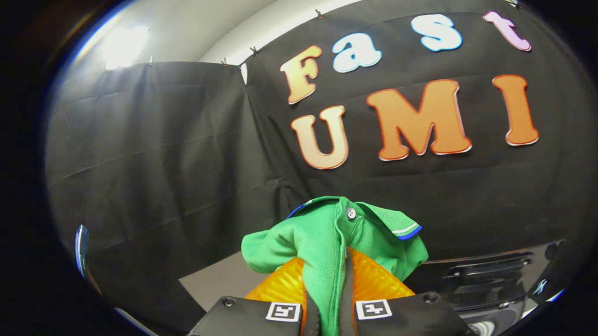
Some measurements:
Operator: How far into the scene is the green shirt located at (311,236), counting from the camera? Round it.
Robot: Somewhere near 5 inches.
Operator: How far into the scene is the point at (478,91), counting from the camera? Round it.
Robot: Somewhere near 17 inches.
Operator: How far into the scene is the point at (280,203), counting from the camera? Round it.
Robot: Somewhere near 50 inches.
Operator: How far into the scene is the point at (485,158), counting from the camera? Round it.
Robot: Somewhere near 18 inches.
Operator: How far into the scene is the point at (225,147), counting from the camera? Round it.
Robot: Somewhere near 44 inches.
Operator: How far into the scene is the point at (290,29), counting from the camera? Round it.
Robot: Somewhere near 41 inches.
